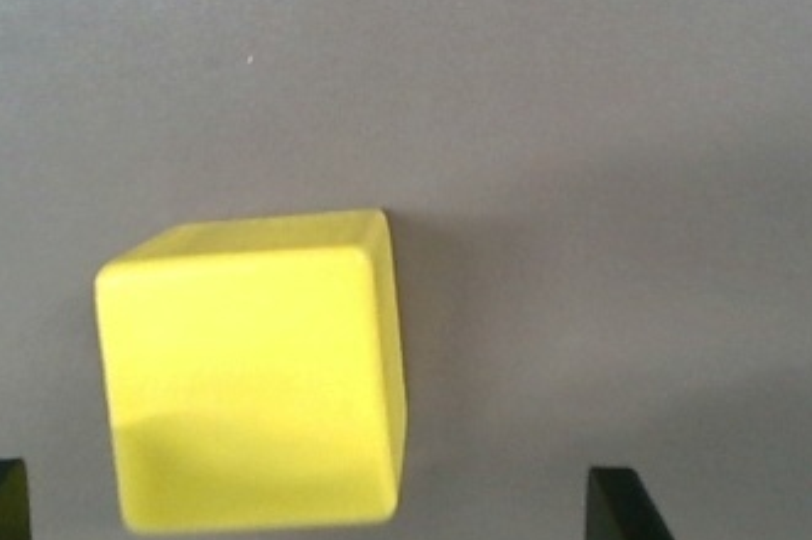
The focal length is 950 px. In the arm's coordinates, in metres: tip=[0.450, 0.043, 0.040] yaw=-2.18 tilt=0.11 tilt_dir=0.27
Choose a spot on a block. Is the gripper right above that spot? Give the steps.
Block: pixel (251, 371)
Going straight down, the gripper lands at: (318, 486)
Gap right in the image ≈ -0.012 m
Gap up in the image ≈ 0.020 m
Image right, in the arm's axes = (cos(yaw), sin(yaw)) = (cos(-2.18), sin(-2.18)) = (-0.572, -0.820)
Image up, in the arm's axes = (-sin(yaw), cos(yaw)) = (0.820, -0.572)
Move = gap right × image right + gap up × image up = -0.012 × (-0.572, -0.820) + 0.020 × (0.820, -0.572) = (0.023, -0.002) m
Goal = tip + move = (0.450, 0.043) + (0.023, -0.002) = (0.473, 0.041) m
Length of the move = √(0.023² + (-0.002)²) = 0.023 m
Lined up (within 0.02 m)? 0.023 ≥ 0.02, so no
